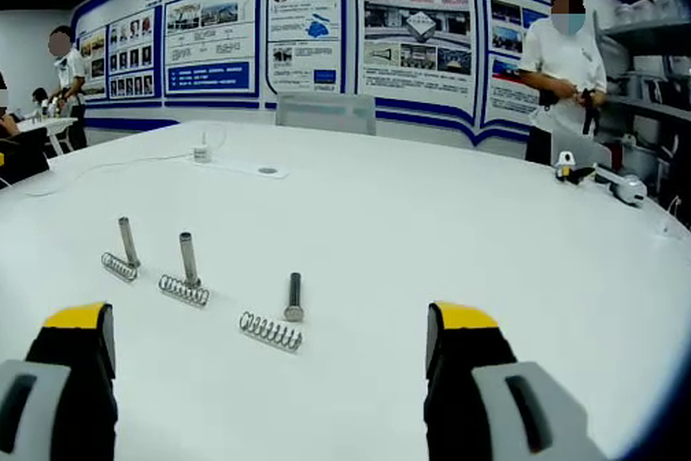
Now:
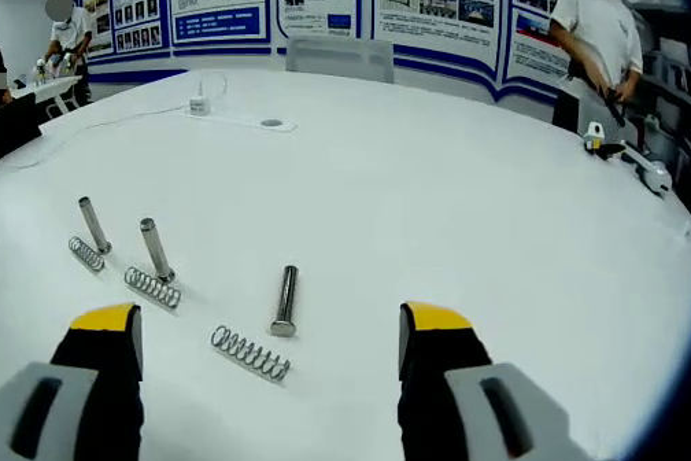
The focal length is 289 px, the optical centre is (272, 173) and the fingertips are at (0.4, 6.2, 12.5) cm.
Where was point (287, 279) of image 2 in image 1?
[293, 281]
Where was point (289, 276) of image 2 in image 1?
[295, 279]
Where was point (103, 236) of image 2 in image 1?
[134, 253]
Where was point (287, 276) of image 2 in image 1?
[293, 279]
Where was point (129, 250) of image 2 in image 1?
[159, 263]
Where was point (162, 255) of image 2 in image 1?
[193, 266]
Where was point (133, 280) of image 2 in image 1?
[167, 286]
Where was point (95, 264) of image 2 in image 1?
[128, 274]
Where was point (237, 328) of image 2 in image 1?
[259, 313]
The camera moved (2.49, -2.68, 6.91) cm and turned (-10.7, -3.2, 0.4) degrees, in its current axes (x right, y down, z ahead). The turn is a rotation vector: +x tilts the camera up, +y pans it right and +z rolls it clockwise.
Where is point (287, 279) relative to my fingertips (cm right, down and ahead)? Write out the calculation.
Match in image 1: (293, 281)
Lens distortion: small
Without the rotation = (293, 281) rotated by (10.7, 3.2, -0.4) degrees = (308, 223)
Disparity in y = 223 - 279 = -56 px
Pixels from centre = 223 - 173 = 50 px
Depth = (focal length * move down - pixels from centre * move ahead) / disparity = (289 * (-2.68) - 50 * 6.91) / (-56) = (-774.52 - 345.5) / (-56) = -1120.02 / (-56) = 20.0 cm
Right of the camera: about 1.1 cm
Down from the camera: about 7.8 cm
From the fingertips = (right, down, depth) - fingertips = (1.1, 7.8, 20.0) - (0.4, 6.2, 12.5) = (0.7, 1.6, 7.5) cm
Between the fingers? no
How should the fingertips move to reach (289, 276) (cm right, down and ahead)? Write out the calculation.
Match in image 1: (295, 279)
Lens distortion: small
Without the rotation = (295, 279) rotated by (10.7, 3.2, -0.4) degrees = (310, 221)
Disparity in y = 221 - 276 = -55 px
Pixels from centre = 221 - 173 = 48 px
Depth = (focal length * move down - pixels from centre * move ahead) / disparity = (289 * (-2.68) - 48 * 6.91) / (-55) = (-774.52 - 331.68) / (-55) = -1106.2 / (-55) = 20.1 cm
Right of the camera: about 1.3 cm
Down from the camera: about 7.6 cm
From the fingertips = (right, down, depth) - fingertips = (1.3, 7.6, 20.1) - (0.4, 6.2, 12.5) = (0.9, 1.4, 7.6) cm
Between the fingers? no
